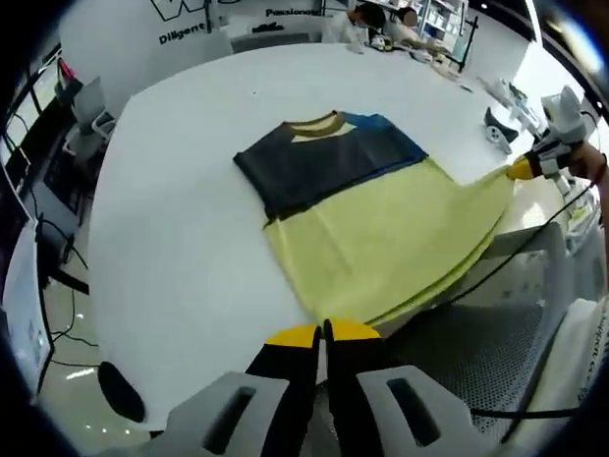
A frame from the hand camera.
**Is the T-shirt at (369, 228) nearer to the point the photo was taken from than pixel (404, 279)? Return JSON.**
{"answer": false}

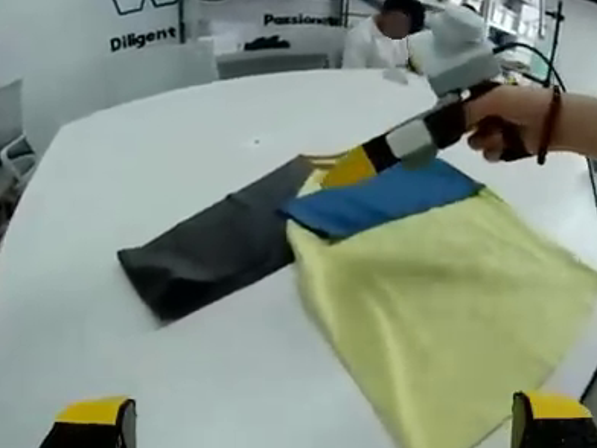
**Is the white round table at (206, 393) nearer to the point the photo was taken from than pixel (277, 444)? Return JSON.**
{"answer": false}

